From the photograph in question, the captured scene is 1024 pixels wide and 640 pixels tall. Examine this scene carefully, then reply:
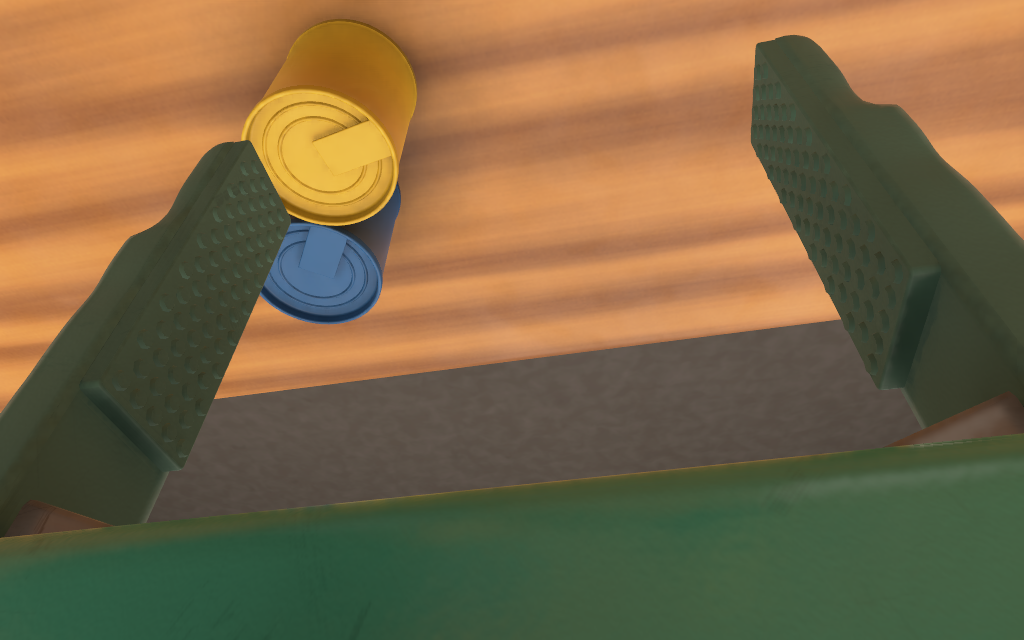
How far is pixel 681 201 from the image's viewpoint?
0.985 ft

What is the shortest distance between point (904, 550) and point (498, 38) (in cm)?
24.3

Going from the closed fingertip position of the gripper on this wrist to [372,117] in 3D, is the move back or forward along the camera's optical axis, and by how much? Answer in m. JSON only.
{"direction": "forward", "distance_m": 0.068}

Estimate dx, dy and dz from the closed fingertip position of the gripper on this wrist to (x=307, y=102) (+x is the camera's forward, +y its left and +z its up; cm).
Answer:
(6.8, 6.2, 3.1)

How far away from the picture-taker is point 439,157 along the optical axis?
0.285m

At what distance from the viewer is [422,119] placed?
27.3 centimetres

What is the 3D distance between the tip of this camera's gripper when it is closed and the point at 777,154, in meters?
0.056

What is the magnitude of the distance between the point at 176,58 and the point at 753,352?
54.65 inches

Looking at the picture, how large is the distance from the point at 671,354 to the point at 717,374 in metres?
0.135

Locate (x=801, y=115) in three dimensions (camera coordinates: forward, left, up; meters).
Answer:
(0.106, -0.047, 0.033)

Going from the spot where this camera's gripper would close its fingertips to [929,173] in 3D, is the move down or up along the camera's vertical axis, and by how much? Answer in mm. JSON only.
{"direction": "down", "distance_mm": 19}

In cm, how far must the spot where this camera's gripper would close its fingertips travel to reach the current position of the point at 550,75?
13.4

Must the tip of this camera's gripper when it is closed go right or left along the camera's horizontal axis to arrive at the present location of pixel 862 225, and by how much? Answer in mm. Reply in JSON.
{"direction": "right", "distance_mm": 49}

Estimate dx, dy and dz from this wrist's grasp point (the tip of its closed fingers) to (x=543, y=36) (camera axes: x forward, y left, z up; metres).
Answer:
(0.108, -0.015, 0.069)

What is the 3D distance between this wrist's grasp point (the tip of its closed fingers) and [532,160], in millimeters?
149

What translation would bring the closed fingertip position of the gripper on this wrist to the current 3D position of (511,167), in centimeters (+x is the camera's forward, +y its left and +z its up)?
(14.8, -0.2, 2.9)

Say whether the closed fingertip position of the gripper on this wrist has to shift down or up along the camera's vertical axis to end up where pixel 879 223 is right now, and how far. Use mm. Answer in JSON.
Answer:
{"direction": "down", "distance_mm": 26}

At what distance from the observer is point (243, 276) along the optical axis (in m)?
0.131

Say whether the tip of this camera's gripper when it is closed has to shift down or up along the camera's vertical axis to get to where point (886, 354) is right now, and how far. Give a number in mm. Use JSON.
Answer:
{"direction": "down", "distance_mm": 43}

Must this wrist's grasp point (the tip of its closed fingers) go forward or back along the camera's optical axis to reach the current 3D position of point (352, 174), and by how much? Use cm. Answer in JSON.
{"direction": "forward", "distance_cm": 8.6}
